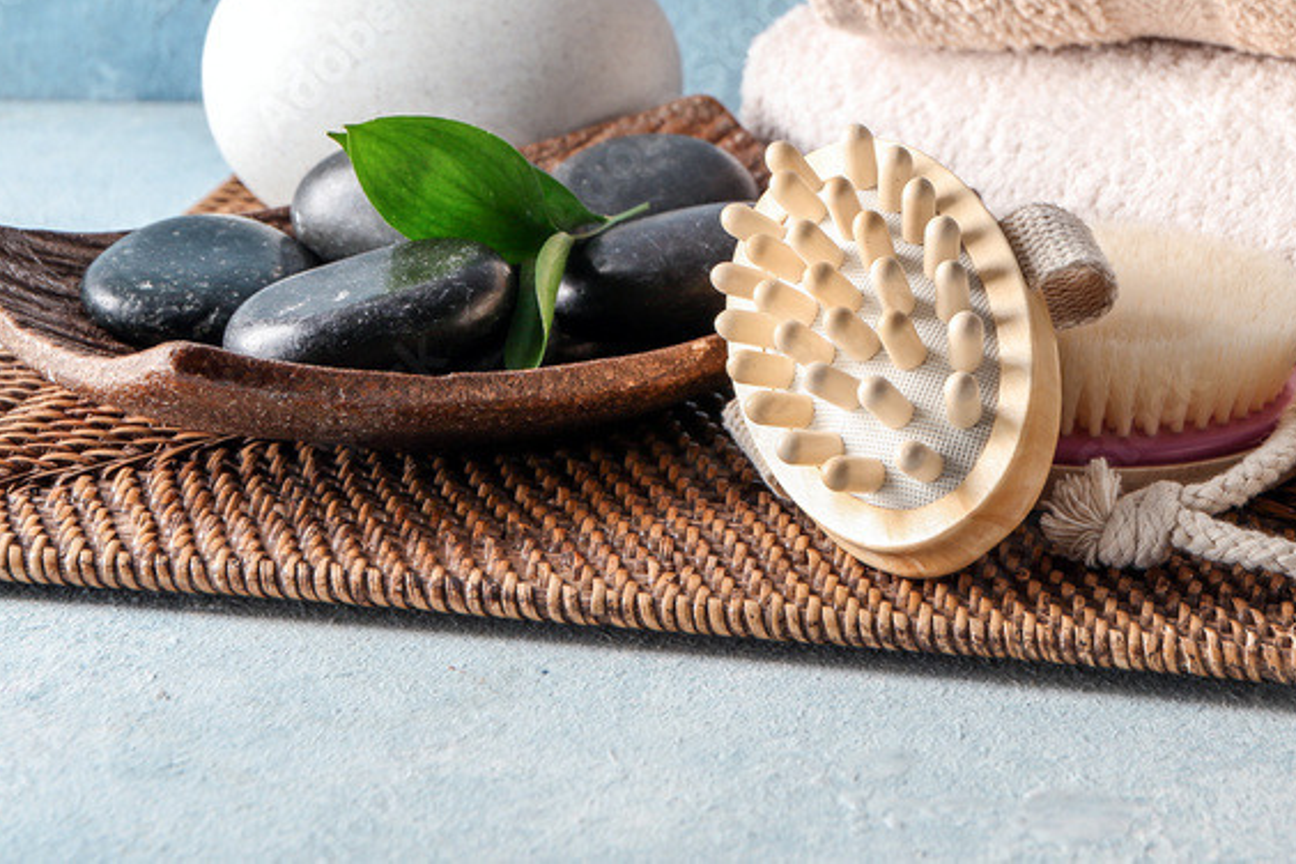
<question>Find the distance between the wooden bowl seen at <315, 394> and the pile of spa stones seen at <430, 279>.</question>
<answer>Roughly 4.5 cm</answer>
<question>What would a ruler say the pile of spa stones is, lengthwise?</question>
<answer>Roughly 16.2 cm</answer>
